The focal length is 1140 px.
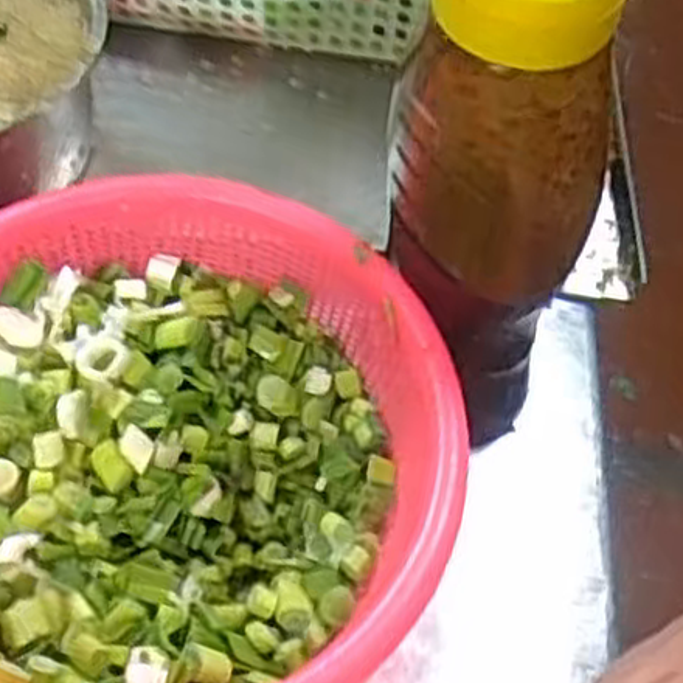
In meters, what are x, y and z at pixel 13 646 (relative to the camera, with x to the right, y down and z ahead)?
(-0.108, 0.099, 0.382)

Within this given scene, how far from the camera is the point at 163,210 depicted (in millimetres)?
440

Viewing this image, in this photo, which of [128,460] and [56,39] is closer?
[128,460]

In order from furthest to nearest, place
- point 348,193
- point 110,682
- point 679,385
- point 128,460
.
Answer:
1. point 679,385
2. point 348,193
3. point 128,460
4. point 110,682

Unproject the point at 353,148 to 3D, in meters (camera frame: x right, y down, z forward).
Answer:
(0.006, -0.092, 0.535)

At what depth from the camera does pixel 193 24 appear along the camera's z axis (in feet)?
1.78

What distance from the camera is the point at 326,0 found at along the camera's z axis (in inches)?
20.21

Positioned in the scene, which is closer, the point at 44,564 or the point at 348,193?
the point at 44,564

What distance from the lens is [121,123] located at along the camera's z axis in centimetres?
52.4

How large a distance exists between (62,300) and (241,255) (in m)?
0.07

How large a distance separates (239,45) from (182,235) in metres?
0.15

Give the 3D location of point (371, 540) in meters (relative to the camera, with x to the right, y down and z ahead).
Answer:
(0.011, 0.070, 0.409)

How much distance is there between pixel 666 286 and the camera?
79.37 inches

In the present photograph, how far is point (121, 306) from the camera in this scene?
0.44 metres

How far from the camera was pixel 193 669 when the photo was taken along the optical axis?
376 mm

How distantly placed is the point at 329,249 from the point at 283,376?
0.171ft

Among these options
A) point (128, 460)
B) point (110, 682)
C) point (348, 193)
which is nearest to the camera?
point (110, 682)

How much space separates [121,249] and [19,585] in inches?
5.24

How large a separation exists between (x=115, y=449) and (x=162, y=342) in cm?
4.5

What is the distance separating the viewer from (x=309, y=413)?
43.4cm

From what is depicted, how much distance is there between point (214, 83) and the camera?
1.784ft

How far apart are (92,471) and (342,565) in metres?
0.10
